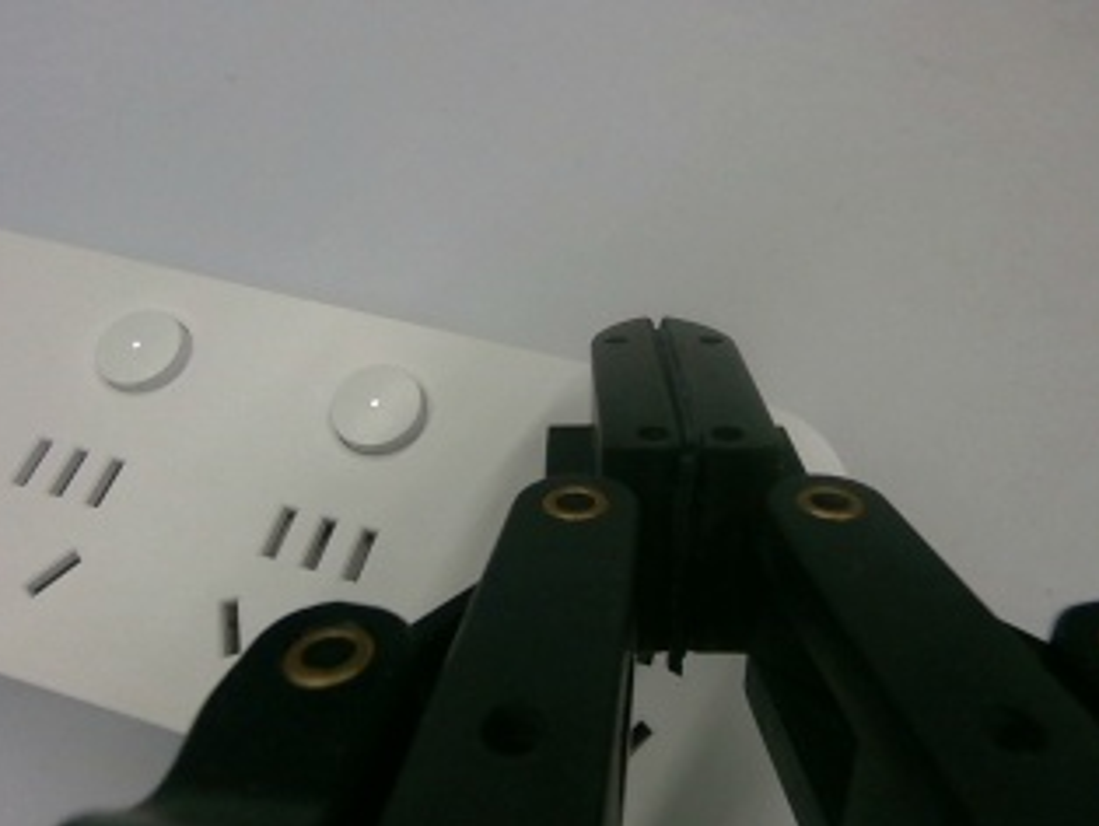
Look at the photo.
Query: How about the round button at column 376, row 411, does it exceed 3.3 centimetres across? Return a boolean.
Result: False
